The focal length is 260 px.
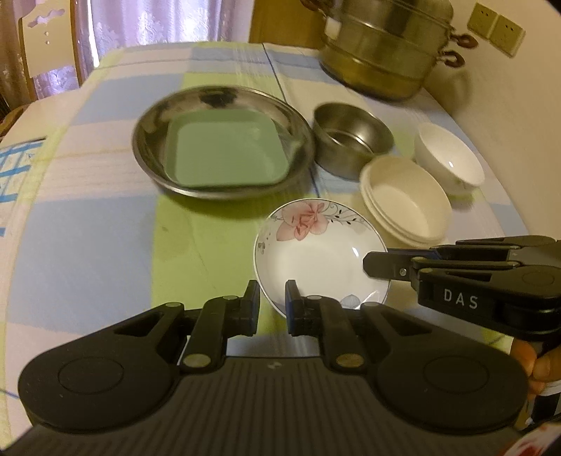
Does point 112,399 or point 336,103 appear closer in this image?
point 112,399

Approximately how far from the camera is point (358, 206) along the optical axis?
0.297m

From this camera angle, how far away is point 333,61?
0.454 meters

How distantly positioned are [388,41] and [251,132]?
0.315m

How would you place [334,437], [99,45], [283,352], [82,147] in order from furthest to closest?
1. [99,45]
2. [82,147]
3. [283,352]
4. [334,437]

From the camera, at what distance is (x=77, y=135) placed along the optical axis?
11.45 inches

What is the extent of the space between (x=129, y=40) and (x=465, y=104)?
1.625 metres

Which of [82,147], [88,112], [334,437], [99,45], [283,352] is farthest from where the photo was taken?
[99,45]

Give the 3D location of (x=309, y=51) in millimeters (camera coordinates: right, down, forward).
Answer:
(93, -443, 573)

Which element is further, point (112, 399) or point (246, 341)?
point (246, 341)

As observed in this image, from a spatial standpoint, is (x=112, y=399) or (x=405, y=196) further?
(x=405, y=196)

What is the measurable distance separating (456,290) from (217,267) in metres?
0.190

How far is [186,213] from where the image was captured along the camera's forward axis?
25.5cm

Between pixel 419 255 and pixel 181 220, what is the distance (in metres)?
0.214

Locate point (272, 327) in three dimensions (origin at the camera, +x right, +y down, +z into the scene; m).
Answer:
(-0.001, 0.088, 0.209)

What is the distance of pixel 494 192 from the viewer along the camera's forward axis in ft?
1.288

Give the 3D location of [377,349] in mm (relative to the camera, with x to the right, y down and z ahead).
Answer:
(33, 40, 71)

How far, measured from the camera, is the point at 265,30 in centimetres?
53.4

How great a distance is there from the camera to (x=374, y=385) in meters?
0.049

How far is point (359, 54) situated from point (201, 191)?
405mm

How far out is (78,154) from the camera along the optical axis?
27.3 cm

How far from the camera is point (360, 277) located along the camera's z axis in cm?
19.2

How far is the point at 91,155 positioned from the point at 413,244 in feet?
1.294
